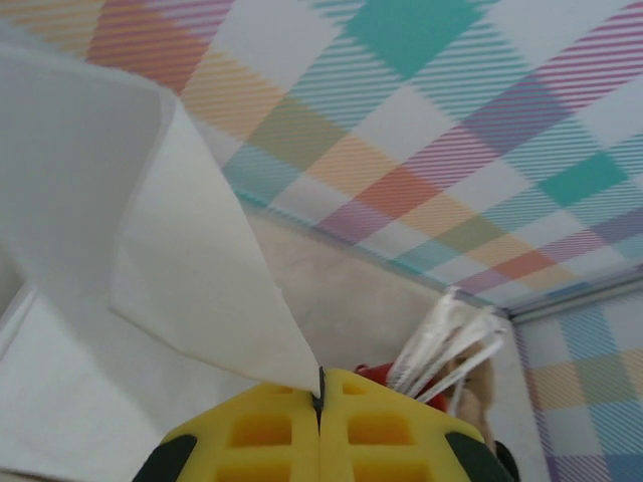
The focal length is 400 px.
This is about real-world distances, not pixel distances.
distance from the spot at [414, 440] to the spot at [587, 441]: 0.941 m
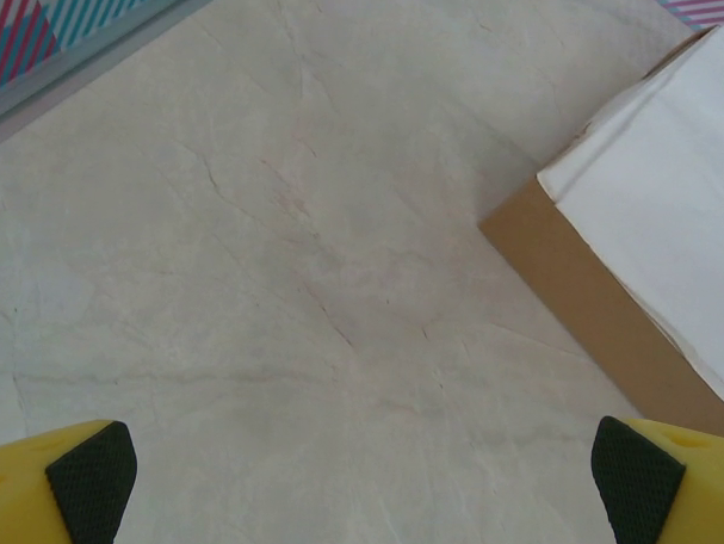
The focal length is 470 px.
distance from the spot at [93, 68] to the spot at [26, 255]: 0.116 m
